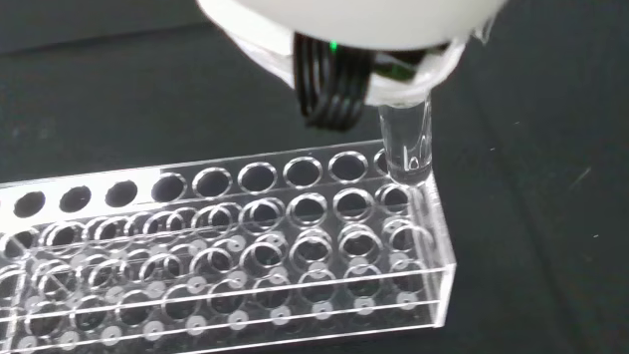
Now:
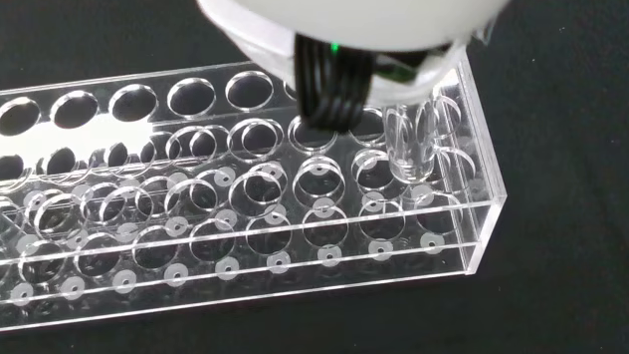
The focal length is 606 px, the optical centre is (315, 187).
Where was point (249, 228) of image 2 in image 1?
[256, 287]
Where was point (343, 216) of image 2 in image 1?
[333, 278]
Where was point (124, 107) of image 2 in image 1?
[160, 190]
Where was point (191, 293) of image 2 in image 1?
[207, 341]
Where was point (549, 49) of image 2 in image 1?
[507, 139]
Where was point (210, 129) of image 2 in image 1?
[226, 206]
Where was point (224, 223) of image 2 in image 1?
[235, 283]
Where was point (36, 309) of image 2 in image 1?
[78, 353]
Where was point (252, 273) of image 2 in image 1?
[258, 324]
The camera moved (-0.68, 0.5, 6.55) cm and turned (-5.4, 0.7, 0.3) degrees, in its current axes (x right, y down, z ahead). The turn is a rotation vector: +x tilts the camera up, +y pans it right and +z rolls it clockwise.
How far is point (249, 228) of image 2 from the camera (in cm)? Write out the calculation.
Same point in image 1: (256, 287)
Lens distortion: small
With the camera's turn undone = (256, 287) rotated by (5.4, -0.7, -0.3) degrees = (250, 229)
Shift in x = 250 − 249 = 1 px, too small to triangulate
Depth by eye ≈ 27.1 cm
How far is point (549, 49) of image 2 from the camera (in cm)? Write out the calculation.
Same point in image 1: (507, 139)
Lens distortion: small
With the camera's turn undone = (507, 139) rotated by (5.4, -0.7, -0.3) degrees = (501, 80)
Shift in x = 501 − 549 = -48 px
Pixels from centre = 501 − 315 = 186 px
Depth = (focal length × move right − pixels from centre × move ahead) ÷ shift = (606 × (-0.68) − 186 × 6.55) ÷ (-48) = (-412.08 − 1218.3) ÷ (-48) = -1630.38 ÷ (-48) = 34.0 cm
